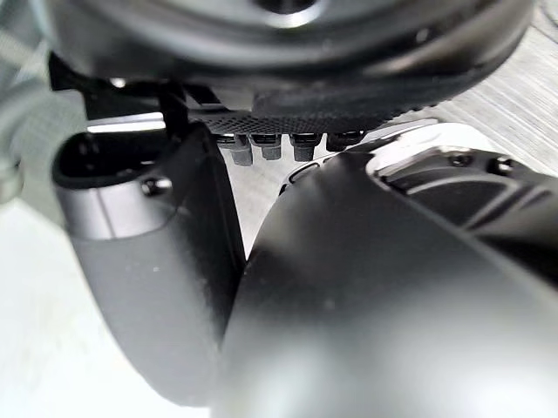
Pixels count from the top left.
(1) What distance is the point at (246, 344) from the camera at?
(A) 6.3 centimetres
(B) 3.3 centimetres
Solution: (A) 6.3 centimetres
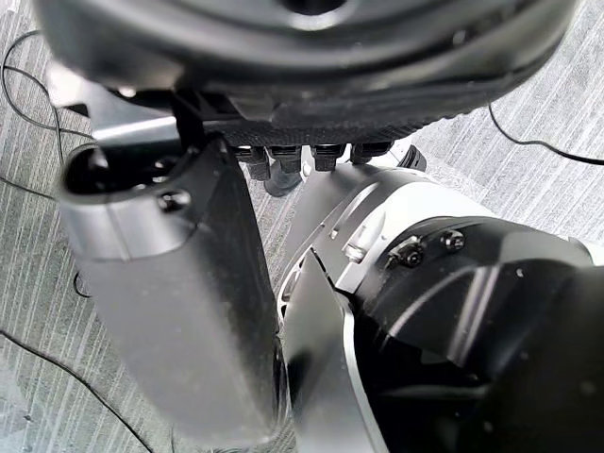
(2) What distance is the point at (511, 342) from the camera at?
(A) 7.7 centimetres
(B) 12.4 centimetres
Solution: (A) 7.7 centimetres
